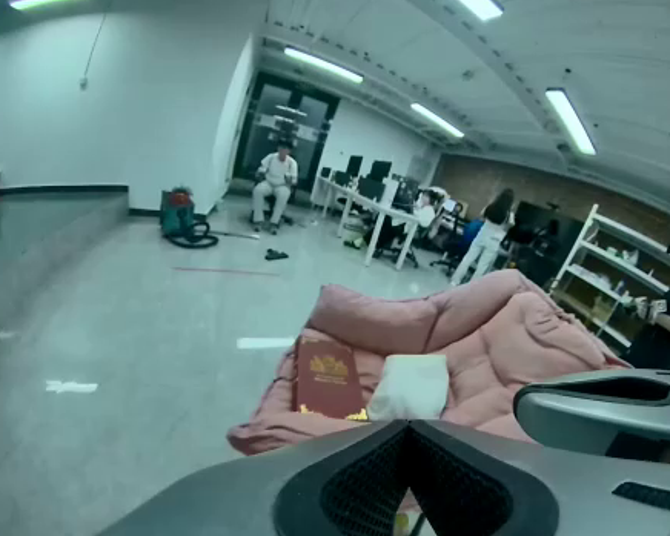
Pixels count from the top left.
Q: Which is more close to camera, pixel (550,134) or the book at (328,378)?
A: book at (328,378)
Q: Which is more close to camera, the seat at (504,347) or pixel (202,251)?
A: seat at (504,347)
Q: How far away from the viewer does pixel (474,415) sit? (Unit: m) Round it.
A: 0.38
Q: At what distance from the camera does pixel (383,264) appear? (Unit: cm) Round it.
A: 295
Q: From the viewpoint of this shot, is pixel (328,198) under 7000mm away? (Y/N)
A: Y
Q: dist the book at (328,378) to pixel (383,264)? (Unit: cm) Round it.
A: 251
